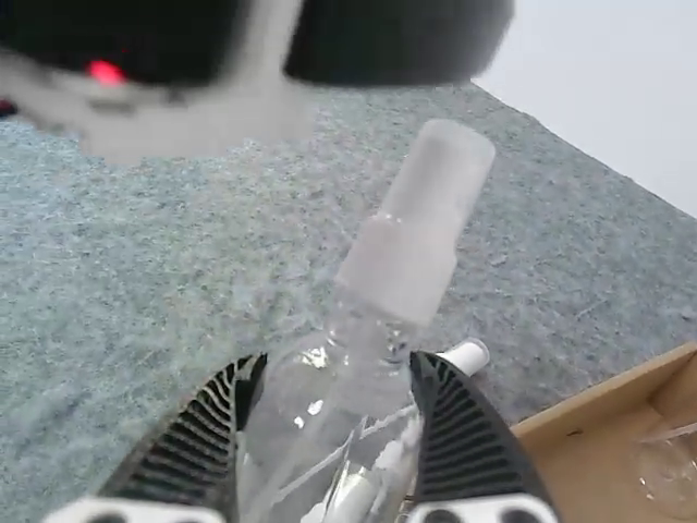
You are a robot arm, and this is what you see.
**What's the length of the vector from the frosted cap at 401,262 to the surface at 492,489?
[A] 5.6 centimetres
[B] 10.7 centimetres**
[A]

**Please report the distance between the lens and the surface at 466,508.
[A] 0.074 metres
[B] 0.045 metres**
[A]

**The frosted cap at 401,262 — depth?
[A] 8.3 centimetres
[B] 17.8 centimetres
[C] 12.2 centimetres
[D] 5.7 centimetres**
[C]

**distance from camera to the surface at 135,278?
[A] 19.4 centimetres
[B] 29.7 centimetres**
[B]

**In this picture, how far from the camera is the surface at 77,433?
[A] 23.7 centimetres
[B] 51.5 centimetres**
[A]

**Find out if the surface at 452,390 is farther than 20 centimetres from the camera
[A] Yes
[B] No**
[B]

